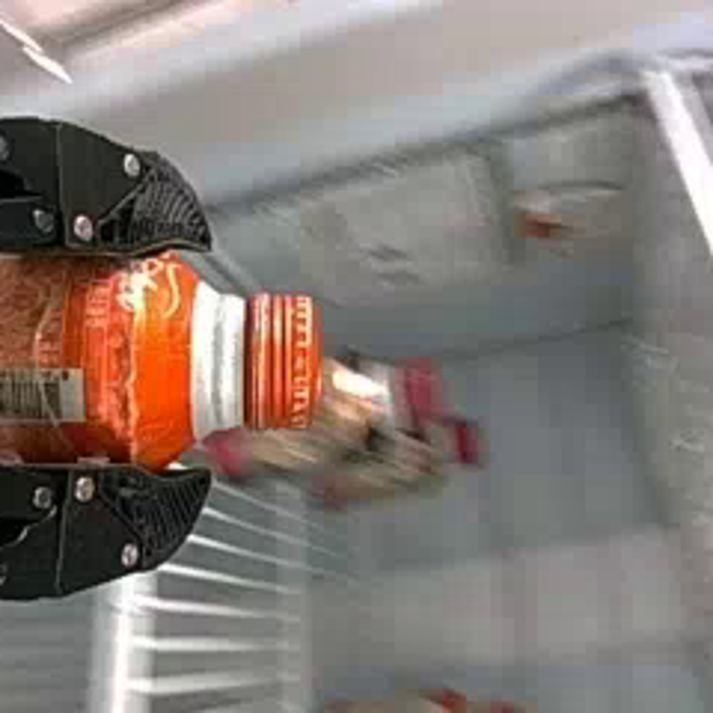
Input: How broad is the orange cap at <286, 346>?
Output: 18 millimetres
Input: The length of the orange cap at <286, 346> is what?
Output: 34 millimetres
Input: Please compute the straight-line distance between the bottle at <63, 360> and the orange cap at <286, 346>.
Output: 50 millimetres
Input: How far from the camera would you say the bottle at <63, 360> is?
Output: 138 millimetres
